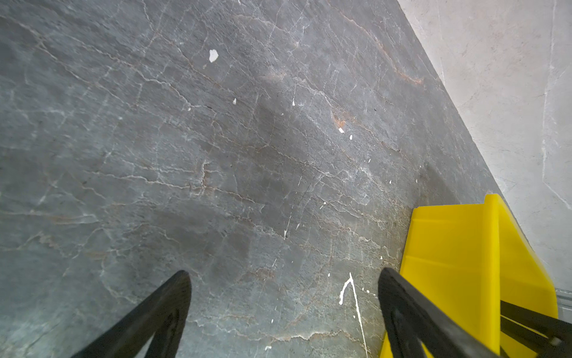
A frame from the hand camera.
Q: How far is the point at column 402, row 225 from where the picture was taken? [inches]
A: 9.2 inches or so.
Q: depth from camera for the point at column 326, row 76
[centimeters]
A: I'd estimate 20.9 centimeters.
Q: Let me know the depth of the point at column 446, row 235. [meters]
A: It's 0.199 meters away.
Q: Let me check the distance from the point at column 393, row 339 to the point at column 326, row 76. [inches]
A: It's about 8.0 inches.
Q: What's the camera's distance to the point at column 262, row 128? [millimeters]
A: That's 161 millimeters.
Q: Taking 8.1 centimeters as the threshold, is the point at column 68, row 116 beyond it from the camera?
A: Yes
